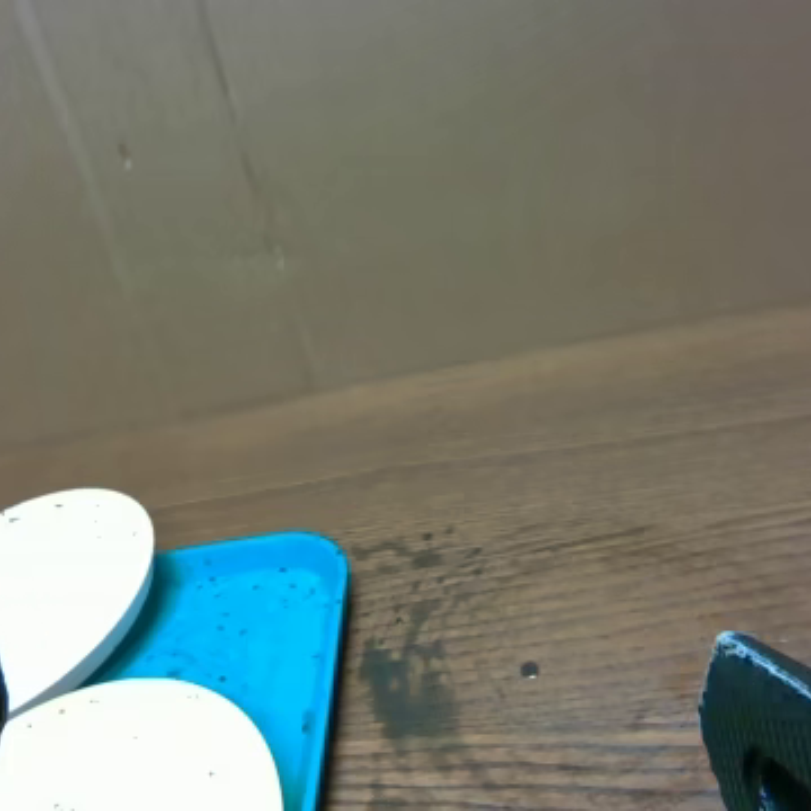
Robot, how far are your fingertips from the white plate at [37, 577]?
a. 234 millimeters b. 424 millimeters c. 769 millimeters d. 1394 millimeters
b. 424 millimeters

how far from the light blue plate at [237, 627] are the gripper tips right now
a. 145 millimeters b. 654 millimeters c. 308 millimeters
c. 308 millimeters

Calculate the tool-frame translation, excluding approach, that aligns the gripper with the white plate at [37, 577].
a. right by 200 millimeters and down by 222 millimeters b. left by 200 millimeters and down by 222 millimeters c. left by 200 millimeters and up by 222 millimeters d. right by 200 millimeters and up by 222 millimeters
b. left by 200 millimeters and down by 222 millimeters

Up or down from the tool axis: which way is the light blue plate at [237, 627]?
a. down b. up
a. down

